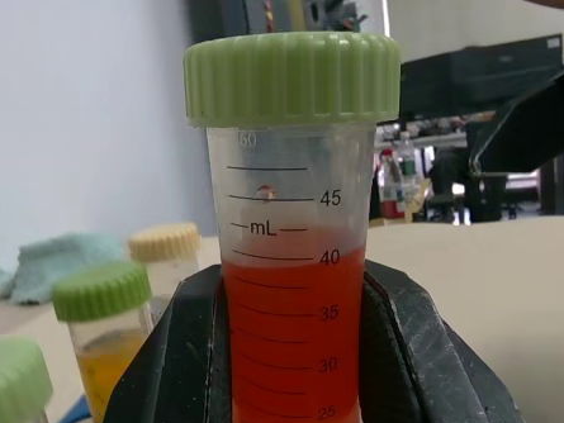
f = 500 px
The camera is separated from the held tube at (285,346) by 8.0 centimeters.
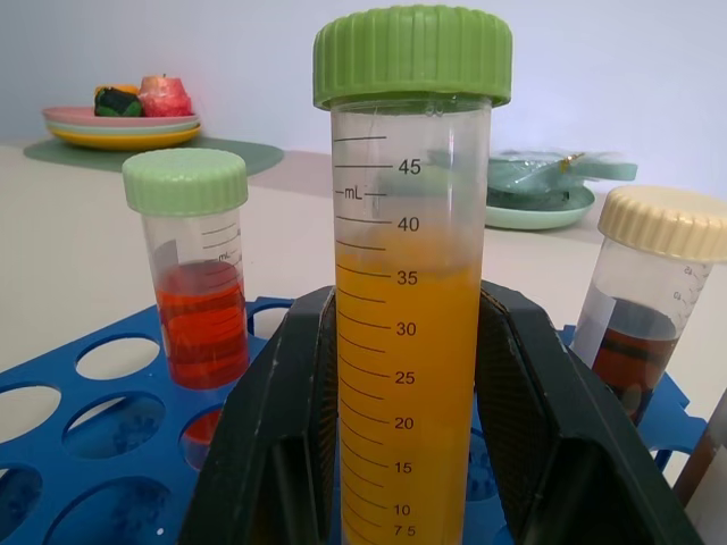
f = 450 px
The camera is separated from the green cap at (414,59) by 6.5 centimeters.
